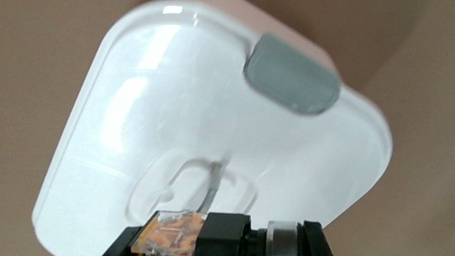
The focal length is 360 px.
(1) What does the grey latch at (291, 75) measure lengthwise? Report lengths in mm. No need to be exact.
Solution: 65
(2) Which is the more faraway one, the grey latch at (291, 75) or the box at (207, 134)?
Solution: box
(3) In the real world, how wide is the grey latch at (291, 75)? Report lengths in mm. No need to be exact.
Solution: 38
